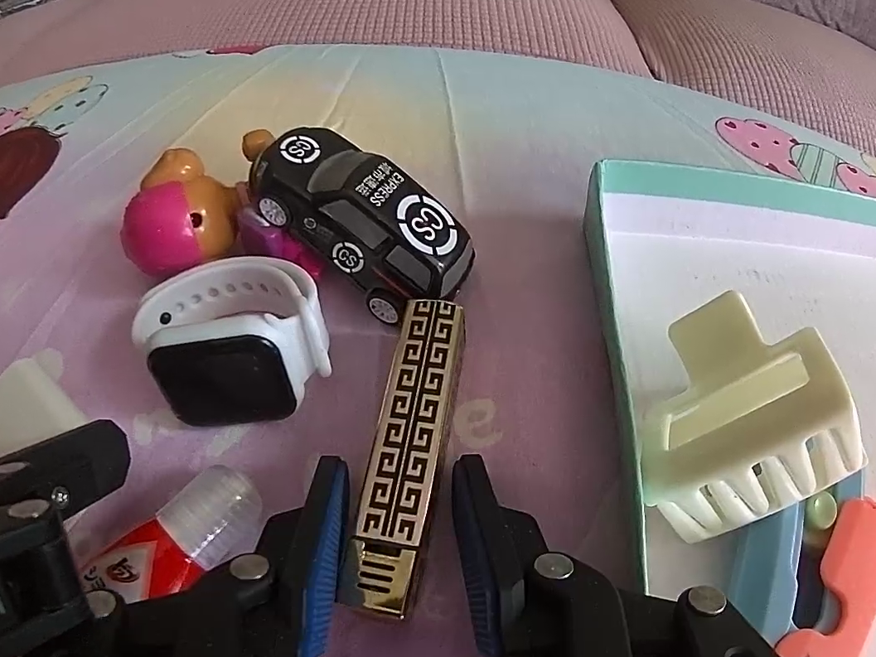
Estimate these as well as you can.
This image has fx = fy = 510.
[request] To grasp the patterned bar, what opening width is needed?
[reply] 0.6 in.
